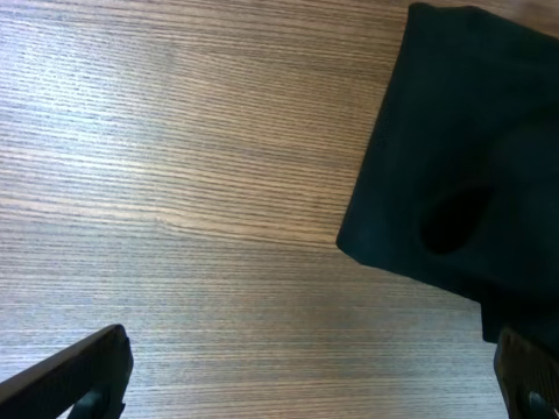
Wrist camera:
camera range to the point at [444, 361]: 244 mm
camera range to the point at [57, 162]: 207 mm
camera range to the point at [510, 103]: 216 mm
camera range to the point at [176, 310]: 224 mm
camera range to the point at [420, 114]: 216 mm
